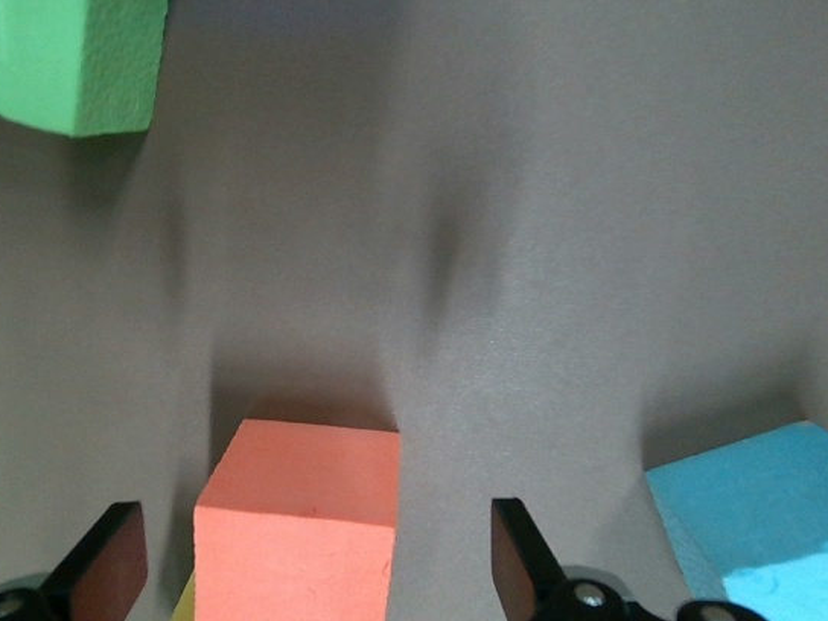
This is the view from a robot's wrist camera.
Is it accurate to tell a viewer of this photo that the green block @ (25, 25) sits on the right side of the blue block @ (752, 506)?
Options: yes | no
no
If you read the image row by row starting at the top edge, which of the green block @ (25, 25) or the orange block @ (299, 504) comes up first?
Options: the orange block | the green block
the green block
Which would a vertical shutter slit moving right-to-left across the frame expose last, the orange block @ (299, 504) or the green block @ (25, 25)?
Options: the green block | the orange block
the green block
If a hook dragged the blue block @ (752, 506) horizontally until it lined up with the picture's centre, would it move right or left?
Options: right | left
left
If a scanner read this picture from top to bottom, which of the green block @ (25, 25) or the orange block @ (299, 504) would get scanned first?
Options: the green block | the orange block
the green block
